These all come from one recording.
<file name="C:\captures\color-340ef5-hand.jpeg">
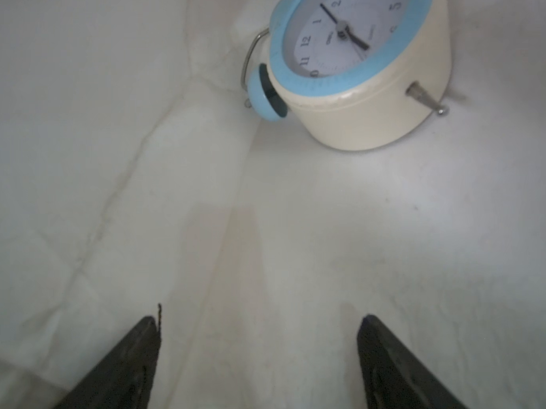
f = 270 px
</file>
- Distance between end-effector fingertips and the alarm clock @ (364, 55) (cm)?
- 11.8 centimeters
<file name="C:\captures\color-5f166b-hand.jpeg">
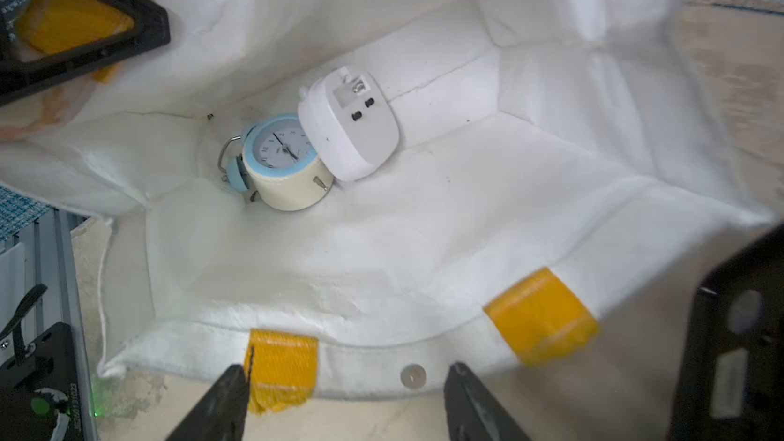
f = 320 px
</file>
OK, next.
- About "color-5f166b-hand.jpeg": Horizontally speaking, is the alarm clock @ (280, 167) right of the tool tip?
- No
